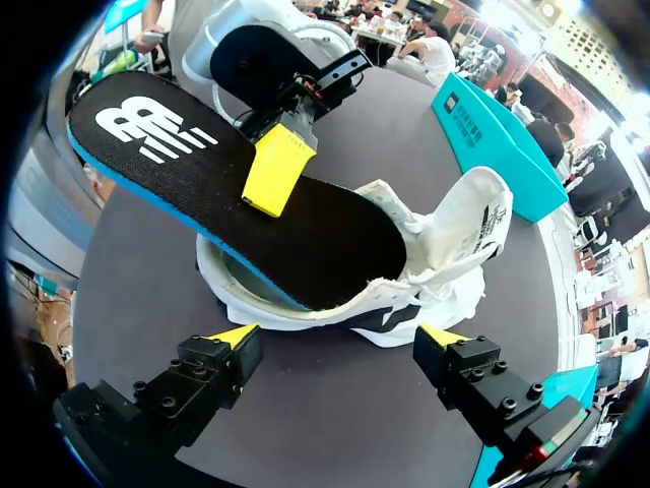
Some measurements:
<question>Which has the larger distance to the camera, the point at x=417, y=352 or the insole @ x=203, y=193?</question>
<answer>The point at x=417, y=352.</answer>
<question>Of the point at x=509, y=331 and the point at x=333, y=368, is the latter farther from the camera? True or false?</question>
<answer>False.</answer>
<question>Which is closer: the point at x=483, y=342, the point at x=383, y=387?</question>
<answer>The point at x=483, y=342.</answer>
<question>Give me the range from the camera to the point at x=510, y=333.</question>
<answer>254 millimetres.</answer>
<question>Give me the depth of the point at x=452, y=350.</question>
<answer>71 millimetres.</answer>
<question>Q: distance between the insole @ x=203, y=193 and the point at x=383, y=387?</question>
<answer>231 millimetres.</answer>
